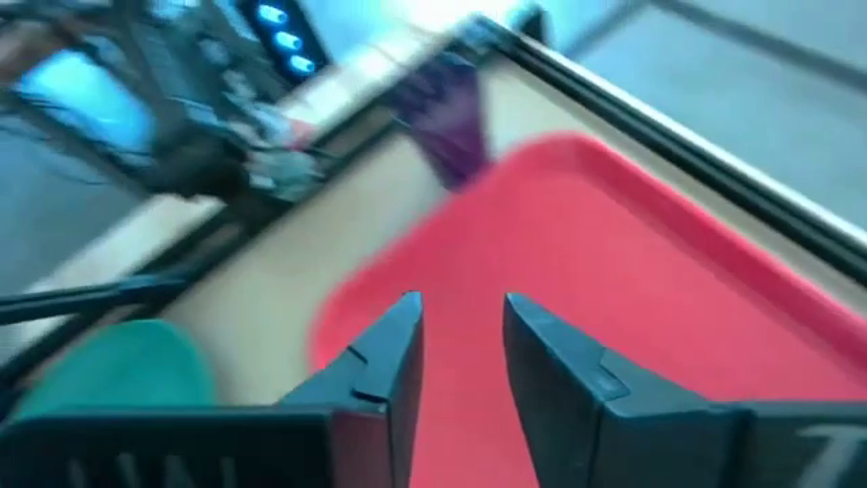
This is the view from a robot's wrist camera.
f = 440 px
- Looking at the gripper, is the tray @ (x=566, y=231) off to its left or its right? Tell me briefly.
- The tray? right.
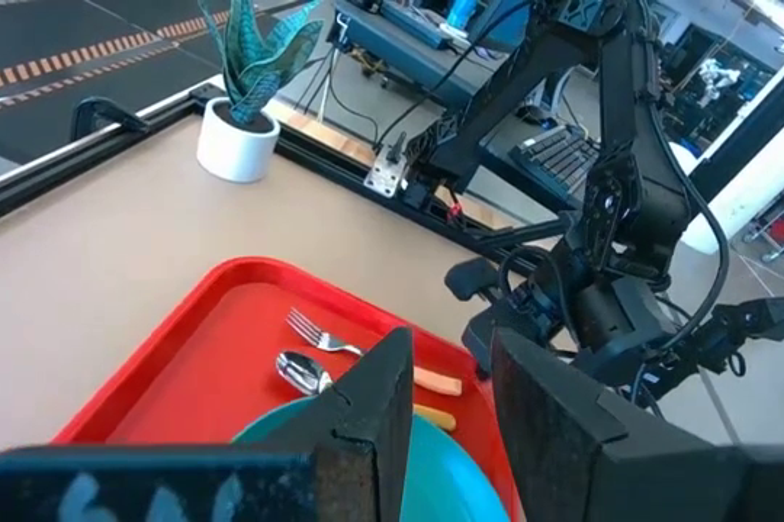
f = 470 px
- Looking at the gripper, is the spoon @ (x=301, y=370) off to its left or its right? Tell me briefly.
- The spoon @ (x=301, y=370)? left.
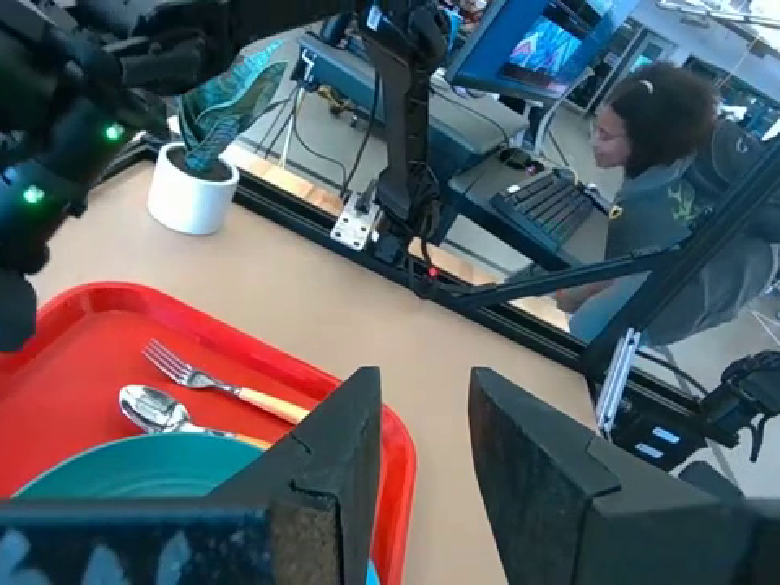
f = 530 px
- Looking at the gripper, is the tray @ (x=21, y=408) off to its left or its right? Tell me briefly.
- The tray? left.
